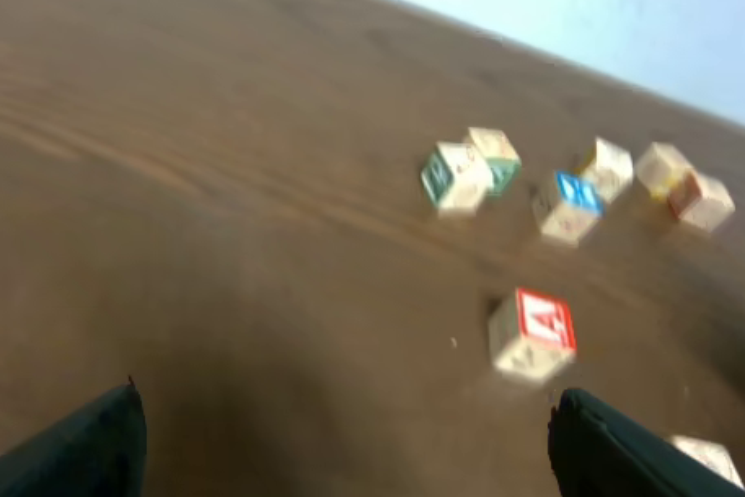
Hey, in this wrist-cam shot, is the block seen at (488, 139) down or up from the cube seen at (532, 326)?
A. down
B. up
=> B
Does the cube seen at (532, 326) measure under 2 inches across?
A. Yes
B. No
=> A
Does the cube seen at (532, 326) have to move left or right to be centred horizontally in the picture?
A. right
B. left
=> B
